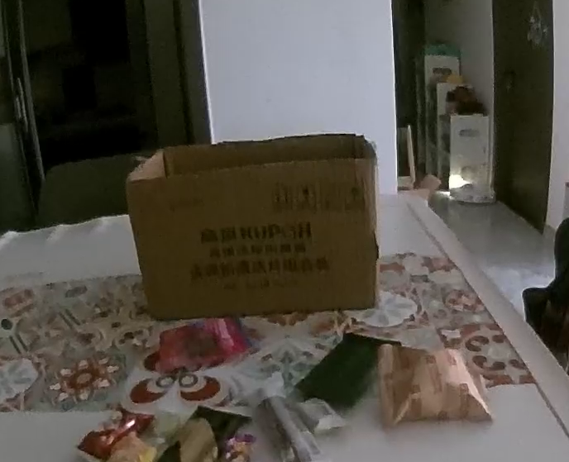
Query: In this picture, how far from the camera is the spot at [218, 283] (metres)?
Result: Approximately 0.485 metres.
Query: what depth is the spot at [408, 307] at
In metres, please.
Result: The depth is 0.487 metres.
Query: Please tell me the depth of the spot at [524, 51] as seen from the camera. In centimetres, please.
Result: Roughly 289.6 centimetres from the viewpoint.
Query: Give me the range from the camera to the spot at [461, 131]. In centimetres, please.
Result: Looks like 355.0 centimetres.
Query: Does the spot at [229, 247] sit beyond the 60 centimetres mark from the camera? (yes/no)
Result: no
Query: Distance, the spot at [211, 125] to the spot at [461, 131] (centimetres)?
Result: Around 248.6 centimetres.
